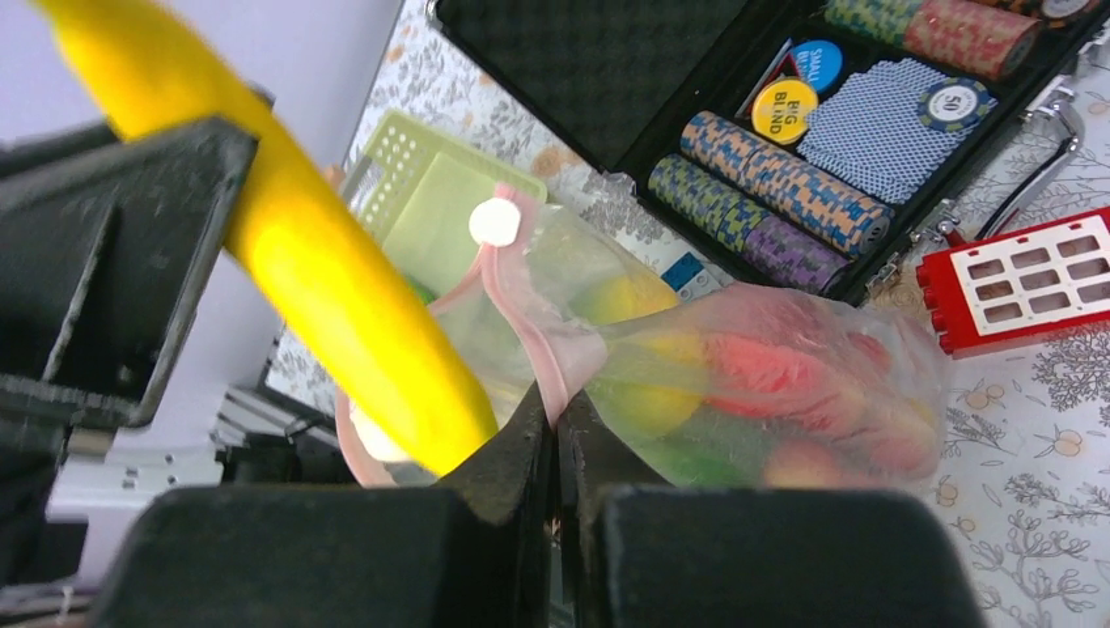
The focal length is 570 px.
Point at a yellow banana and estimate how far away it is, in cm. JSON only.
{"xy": [152, 72], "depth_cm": 13.1}
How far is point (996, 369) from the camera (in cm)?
34.9
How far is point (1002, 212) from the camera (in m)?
0.362
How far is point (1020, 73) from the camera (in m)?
0.368
